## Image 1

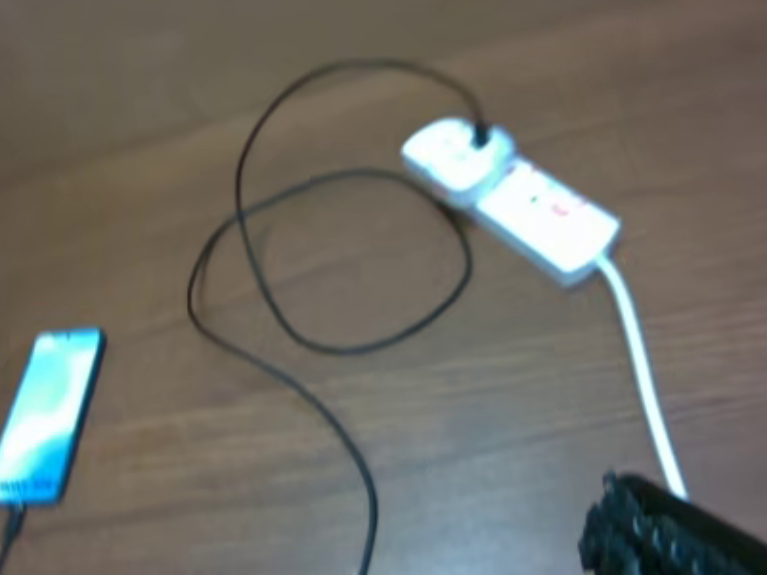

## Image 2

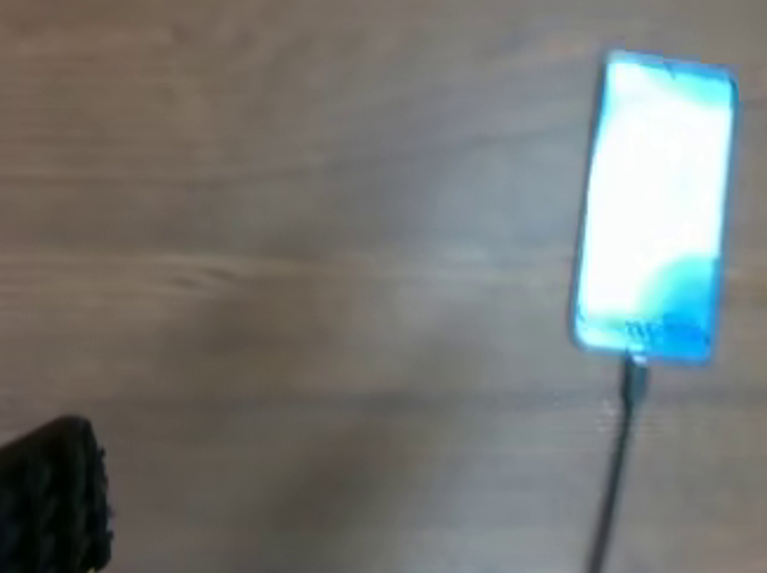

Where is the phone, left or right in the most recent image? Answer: Right
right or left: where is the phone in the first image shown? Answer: Left
